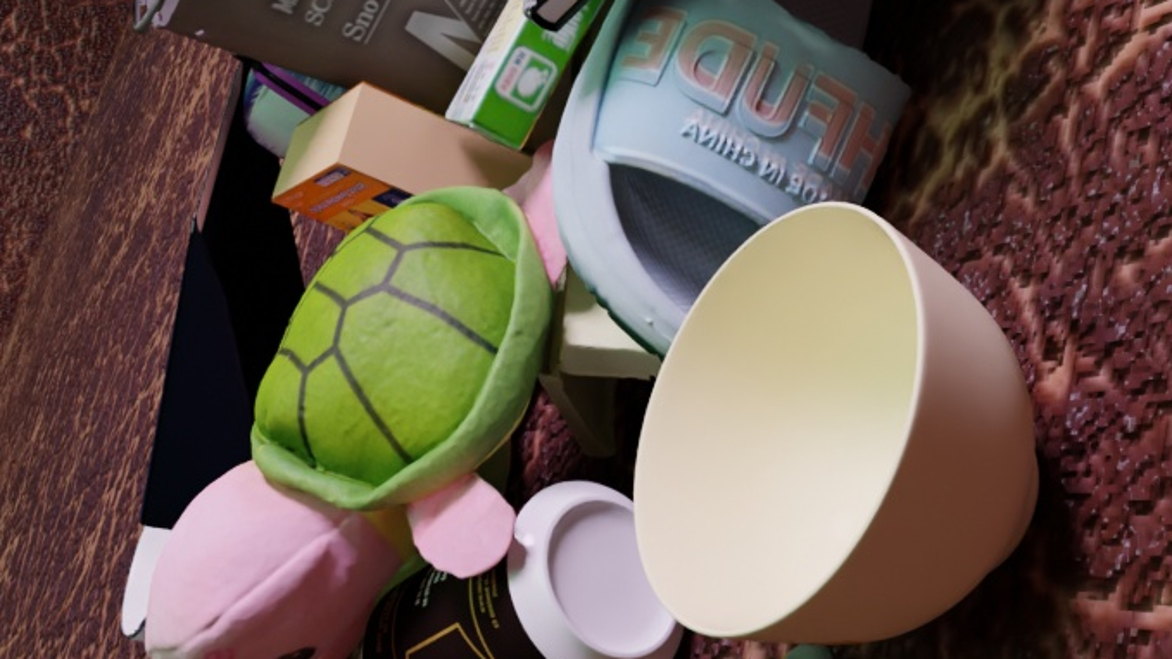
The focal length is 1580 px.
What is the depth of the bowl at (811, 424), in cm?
42.5
